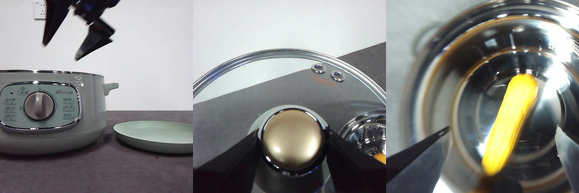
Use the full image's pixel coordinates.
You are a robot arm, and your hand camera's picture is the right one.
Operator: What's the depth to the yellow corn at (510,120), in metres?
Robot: The depth is 0.217 m.
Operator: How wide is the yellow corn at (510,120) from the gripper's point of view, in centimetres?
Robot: 3.5 cm wide.
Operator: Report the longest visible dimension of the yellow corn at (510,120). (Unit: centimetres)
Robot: Around 13.6 cm, longest side.
